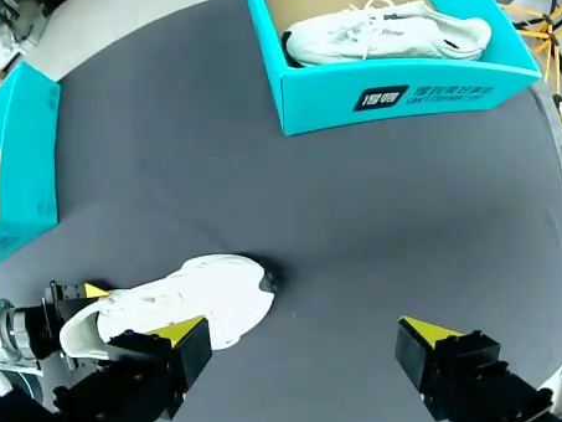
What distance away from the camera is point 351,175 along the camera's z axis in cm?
32.1

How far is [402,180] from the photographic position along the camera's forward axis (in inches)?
12.51

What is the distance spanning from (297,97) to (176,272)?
0.804 feet

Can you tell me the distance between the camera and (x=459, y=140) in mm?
319

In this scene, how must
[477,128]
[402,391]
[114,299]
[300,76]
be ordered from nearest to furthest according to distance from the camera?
[300,76]
[114,299]
[402,391]
[477,128]

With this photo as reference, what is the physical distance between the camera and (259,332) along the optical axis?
31.0 cm

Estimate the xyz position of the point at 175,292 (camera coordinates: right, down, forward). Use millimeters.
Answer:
(-109, 81, 243)

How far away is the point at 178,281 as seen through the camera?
0.25 metres

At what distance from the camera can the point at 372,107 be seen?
0.28 m

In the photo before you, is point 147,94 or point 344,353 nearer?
point 344,353

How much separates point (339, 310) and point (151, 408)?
0.29 meters

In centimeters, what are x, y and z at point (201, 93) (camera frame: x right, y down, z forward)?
(-11.6, -16.8, 33.7)

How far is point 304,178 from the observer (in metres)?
0.32

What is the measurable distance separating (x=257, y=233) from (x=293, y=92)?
17.2 centimetres

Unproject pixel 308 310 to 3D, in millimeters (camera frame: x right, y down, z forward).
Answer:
(33, 125, 310)

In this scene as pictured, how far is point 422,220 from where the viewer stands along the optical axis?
313 mm

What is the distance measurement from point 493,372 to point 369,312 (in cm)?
27.6

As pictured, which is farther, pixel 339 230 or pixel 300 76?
pixel 339 230

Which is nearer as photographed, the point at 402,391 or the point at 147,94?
the point at 402,391

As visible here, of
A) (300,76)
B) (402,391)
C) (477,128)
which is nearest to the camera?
(300,76)

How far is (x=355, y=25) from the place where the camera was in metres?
0.24

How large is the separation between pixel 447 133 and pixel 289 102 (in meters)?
0.25

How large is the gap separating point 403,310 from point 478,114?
0.34m
